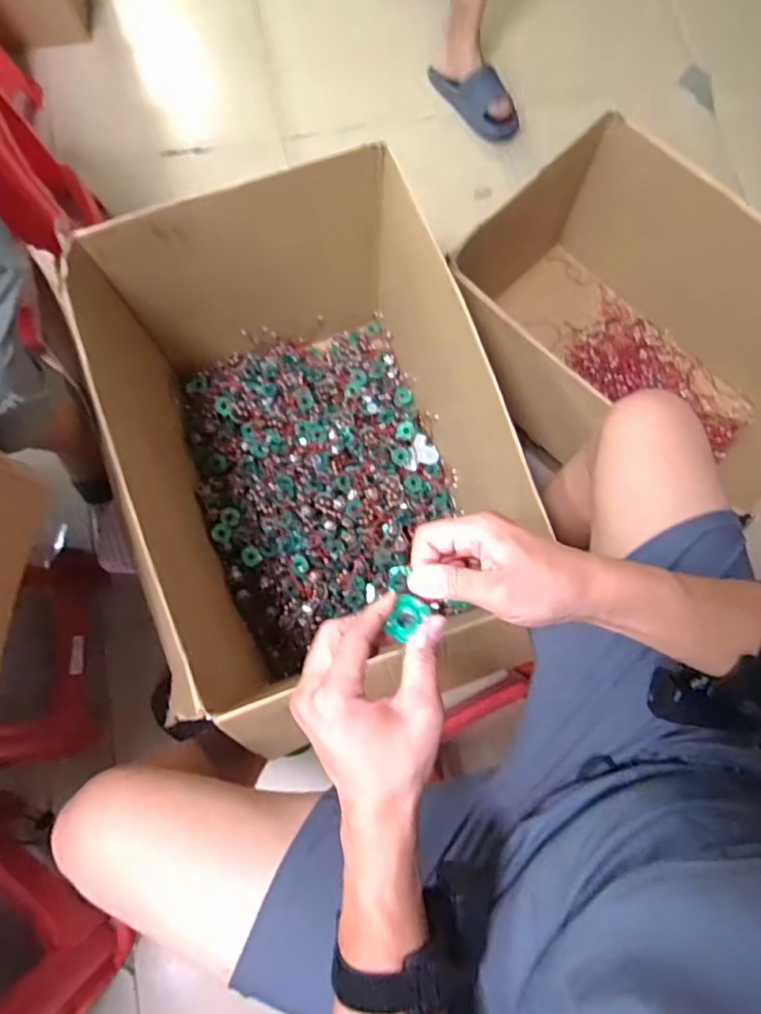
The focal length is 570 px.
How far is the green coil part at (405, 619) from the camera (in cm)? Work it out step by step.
Edges: (420, 598), (387, 637)
Physical size ≈ 3.4 cm
Apparent size = √((420 - 387)² + (637 - 598)²) = 51 px
Distance from the camera = focal length × physical size / apparent size = 570 × 3.4 / 51 = 38.0 cm
